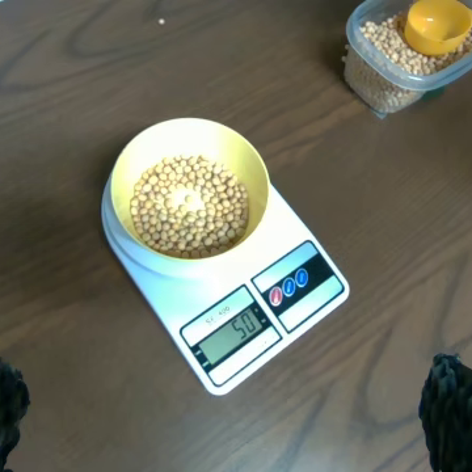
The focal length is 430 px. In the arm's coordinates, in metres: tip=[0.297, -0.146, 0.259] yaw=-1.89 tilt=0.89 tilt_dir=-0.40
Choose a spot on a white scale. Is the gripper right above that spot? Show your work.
White scale: at (234, 312)
Spot straight below the gripper: (189, 418)
Offset right in the image ~ 0.032 m
Offset up in the image ~ 0.081 m
Image right, in the arm's axes = (cos(yaw), sin(yaw)) = (cos(-1.89), sin(-1.89)) = (-0.314, -0.949)
Image up, in the arm's axes = (-sin(yaw), cos(yaw)) = (0.949, -0.314)
Move = offset right * image right + offset up * image up = 0.032 * (-0.314, -0.949) + 0.081 * (0.949, -0.314) = (0.067, -0.056) m
Goal = tip + move = (0.297, -0.146) + (0.067, -0.056) = (0.364, -0.202) m
Length of the move = sqrt(0.067**2 + (-0.056)**2) = 0.087 m
Lined up (within 0.02 m)? 0.087 >= 0.02, so no
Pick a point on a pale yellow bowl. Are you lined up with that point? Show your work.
Pale yellow bowl: at (185, 137)
Spot straight below the gripper: (189, 418)
Offset right in the image ~ -0.016 m
Offset up in the image ~ 0.212 m
Image right, in the arm's axes = (cos(yaw), sin(yaw)) = (cos(-1.89), sin(-1.89)) = (-0.314, -0.949)
Image up, in the arm's axes = (-sin(yaw), cos(yaw)) = (0.949, -0.314)
Move = offset right * image right + offset up * image up = -0.016 * (-0.314, -0.949) + 0.212 * (0.949, -0.314) = (0.206, -0.051) m
Goal = tip + move = (0.297, -0.146) + (0.206, -0.051) = (0.503, -0.197) m
Length of the move = sqrt(0.206**2 + (-0.051)**2) = 0.212 m
Lined up (within 0.02 m)? 0.212 >= 0.02, so no
